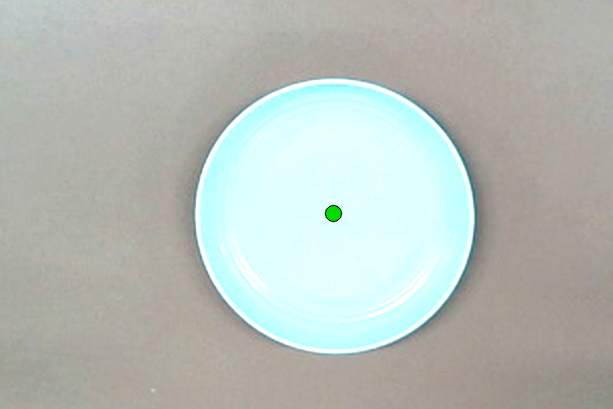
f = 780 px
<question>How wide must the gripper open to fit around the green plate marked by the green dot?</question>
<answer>20.1 centimetres.</answer>
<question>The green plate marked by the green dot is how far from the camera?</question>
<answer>57.3 centimetres.</answer>
